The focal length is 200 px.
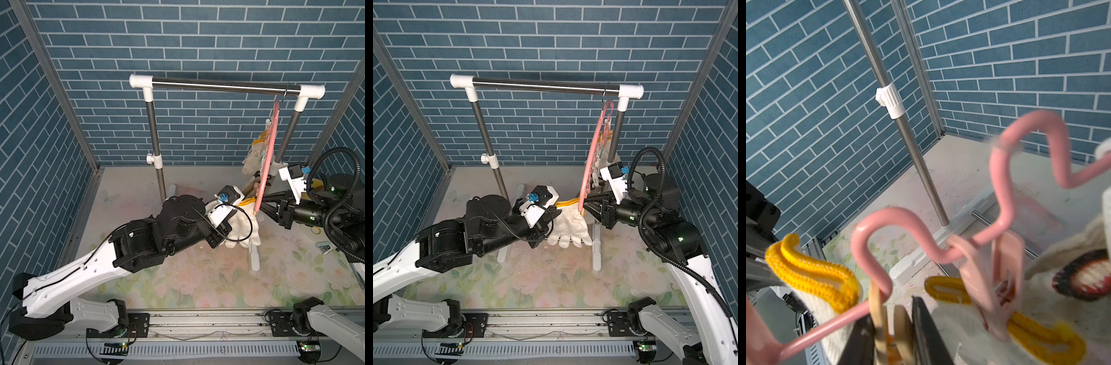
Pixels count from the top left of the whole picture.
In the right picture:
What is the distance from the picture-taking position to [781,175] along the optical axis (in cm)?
61.5

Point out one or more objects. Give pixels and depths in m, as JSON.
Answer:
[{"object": "beige clip", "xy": [876, 303], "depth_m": 0.075}]

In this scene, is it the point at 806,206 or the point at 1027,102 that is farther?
the point at 806,206

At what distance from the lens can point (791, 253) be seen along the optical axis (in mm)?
97

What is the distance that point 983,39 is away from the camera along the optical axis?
2.033 ft

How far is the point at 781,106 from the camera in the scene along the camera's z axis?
1.844 ft

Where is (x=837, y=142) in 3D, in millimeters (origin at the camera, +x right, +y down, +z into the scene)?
(-337, -139, 715)

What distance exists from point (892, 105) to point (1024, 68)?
0.418m

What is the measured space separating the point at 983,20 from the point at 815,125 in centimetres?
56.5

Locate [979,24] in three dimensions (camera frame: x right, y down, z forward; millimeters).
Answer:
(127, -394, 598)

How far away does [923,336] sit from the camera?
0.229 ft

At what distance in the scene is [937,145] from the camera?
921mm

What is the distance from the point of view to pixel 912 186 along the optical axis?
2.606 ft

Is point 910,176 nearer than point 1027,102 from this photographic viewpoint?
No

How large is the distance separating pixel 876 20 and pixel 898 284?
31.01 inches

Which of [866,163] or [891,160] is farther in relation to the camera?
[891,160]

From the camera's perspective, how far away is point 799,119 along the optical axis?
0.607m
